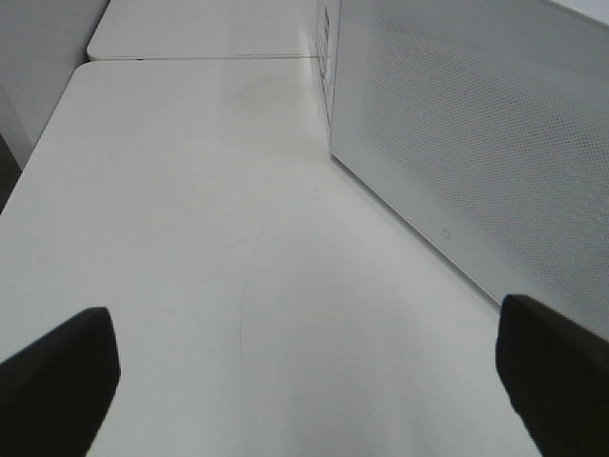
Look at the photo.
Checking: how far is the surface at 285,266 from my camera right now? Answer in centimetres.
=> 44.7
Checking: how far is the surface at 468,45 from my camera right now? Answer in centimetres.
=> 33.3
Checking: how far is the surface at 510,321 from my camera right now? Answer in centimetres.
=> 11.4
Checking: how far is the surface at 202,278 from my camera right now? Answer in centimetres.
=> 43.6
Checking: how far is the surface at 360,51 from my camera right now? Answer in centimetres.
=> 43.3
